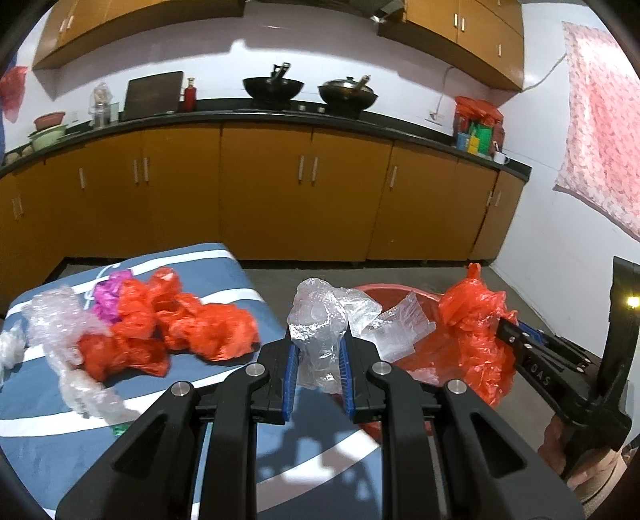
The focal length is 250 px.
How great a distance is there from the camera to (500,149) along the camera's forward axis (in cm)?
136.4

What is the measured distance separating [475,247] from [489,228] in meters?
0.167

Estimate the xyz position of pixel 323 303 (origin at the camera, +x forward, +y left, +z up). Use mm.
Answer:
(119, -2, -21)

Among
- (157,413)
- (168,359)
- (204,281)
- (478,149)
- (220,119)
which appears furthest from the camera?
(478,149)

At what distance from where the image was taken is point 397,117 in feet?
4.723

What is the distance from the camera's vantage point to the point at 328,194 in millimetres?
1098

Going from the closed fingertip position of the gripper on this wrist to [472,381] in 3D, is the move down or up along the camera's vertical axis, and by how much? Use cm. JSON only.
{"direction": "down", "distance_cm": 7.2}

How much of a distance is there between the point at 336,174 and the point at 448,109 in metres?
1.266

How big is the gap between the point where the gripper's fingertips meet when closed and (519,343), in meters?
0.153

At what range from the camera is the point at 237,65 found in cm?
108.3

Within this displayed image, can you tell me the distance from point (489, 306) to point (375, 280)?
112.6cm

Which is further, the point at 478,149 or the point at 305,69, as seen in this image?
the point at 478,149

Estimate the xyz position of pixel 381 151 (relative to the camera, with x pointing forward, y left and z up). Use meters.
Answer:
(1.021, -0.282, 0.496)

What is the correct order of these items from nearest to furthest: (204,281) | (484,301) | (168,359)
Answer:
1. (484,301)
2. (168,359)
3. (204,281)

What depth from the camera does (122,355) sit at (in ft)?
0.603

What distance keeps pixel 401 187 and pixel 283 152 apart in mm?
591

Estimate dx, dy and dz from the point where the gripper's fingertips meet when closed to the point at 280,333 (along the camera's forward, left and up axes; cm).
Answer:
(18.0, 5.2, -6.1)

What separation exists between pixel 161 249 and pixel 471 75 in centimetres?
247.7

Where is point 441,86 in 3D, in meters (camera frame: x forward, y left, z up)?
(1.342, -0.915, 1.301)

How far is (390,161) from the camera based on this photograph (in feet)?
3.468

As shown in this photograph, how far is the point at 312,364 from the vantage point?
0.109 meters

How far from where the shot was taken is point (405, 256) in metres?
1.392

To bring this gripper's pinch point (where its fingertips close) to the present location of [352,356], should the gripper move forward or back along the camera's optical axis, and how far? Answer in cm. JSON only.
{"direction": "back", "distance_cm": 4.3}

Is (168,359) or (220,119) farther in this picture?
(220,119)

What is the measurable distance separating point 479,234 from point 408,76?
3.939 ft

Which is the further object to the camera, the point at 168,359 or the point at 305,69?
the point at 305,69

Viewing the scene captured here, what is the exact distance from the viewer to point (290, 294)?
3.699 feet
